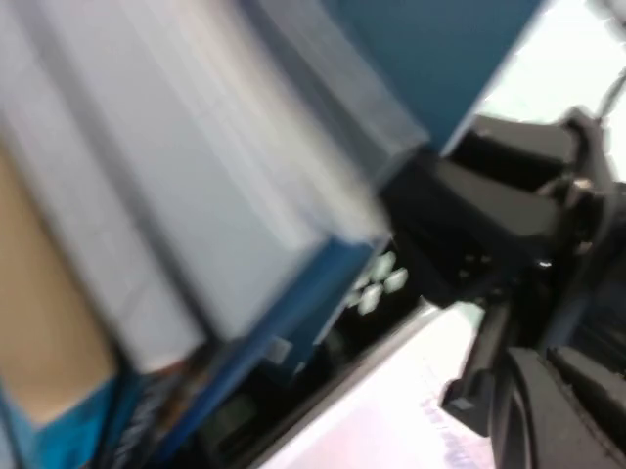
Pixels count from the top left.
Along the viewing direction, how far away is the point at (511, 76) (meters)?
roughly 0.712 m

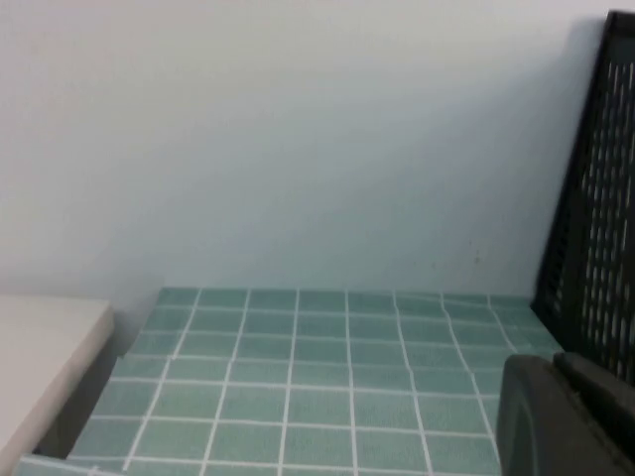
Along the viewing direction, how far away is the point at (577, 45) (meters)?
roughly 0.504 m

